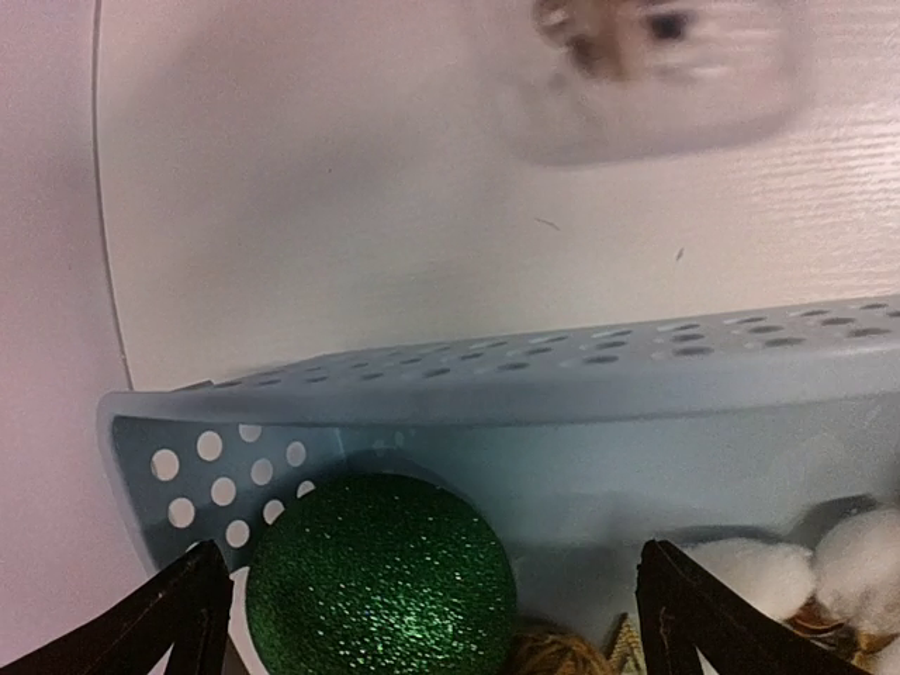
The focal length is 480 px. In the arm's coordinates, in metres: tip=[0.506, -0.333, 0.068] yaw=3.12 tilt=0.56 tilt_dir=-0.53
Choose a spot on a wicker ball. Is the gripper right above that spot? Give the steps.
Wicker ball: pixel (544, 650)
Where the gripper would land: (522, 476)
Offset right in the image: about 0.019 m
Offset up in the image: about -0.050 m
Image right, in the arm's axes = (cos(yaw), sin(yaw)) = (cos(3.12), sin(3.12)) = (-1.000, 0.022)
Image up, in the arm's axes = (-sin(yaw), cos(yaw)) = (-0.022, -1.000)
Move = offset right * image right + offset up * image up = 0.019 * (-1.000, 0.022) + (-0.050) * (-0.022, -1.000) = (-0.018, 0.050) m
New position = tip + move = (0.506, -0.333) + (-0.018, 0.050) = (0.488, -0.283) m
Length of the move = sqrt((-0.018)^2 + 0.050^2) = 0.053 m
Lined up (within 0.02 m)? 0.053 >= 0.02, so no
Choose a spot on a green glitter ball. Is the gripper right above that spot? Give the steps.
Green glitter ball: pixel (380, 575)
Where the gripper would land: (522, 476)
Offset right in the image: about -0.015 m
Offset up in the image: about -0.006 m
Image right, in the arm's axes = (cos(yaw), sin(yaw)) = (cos(3.12), sin(3.12)) = (-1.000, 0.022)
Image up, in the arm's axes = (-sin(yaw), cos(yaw)) = (-0.022, -1.000)
Move = offset right * image right + offset up * image up = -0.015 * (-1.000, 0.022) + (-0.006) * (-0.022, -1.000) = (0.015, 0.006) m
New position = tip + move = (0.506, -0.333) + (0.015, 0.006) = (0.521, -0.327) m
Length of the move = sqrt(0.015^2 + 0.006^2) = 0.016 m
Lined up (within 0.02 m)? 0.016 < 0.02, so yes
